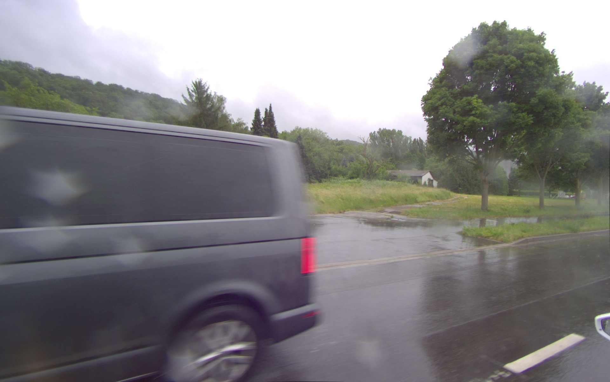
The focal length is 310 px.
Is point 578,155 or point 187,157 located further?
point 187,157

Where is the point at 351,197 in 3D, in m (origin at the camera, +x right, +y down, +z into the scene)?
(0.41, 0.04, 2.90)

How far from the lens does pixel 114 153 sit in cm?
4994

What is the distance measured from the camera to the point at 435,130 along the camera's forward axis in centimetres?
2272

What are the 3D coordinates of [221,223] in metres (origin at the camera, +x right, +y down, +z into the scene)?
(-0.62, 0.21, 2.24)

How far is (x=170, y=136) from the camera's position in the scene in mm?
58413

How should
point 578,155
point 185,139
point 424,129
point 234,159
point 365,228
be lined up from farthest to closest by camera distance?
point 234,159 → point 185,139 → point 578,155 → point 424,129 → point 365,228

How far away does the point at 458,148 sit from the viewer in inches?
773

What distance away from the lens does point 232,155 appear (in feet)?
193

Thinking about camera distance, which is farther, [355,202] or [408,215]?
[408,215]

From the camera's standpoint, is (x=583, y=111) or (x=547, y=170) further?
(x=547, y=170)

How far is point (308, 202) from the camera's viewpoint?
269 cm

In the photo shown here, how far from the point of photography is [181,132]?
53558mm

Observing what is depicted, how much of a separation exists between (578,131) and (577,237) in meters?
14.0

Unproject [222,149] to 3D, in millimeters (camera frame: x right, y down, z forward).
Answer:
(-15691, -7672, 57652)

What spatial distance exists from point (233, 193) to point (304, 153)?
6979cm

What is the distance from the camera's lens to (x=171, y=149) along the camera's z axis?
5261 centimetres

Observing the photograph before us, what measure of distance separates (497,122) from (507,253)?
518 inches

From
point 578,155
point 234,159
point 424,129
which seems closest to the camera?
point 424,129

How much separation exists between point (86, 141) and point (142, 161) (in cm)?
948

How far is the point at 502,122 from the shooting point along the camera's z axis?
58.1 ft

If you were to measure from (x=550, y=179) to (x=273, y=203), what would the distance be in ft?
123

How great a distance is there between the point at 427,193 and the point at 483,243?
28.7 m
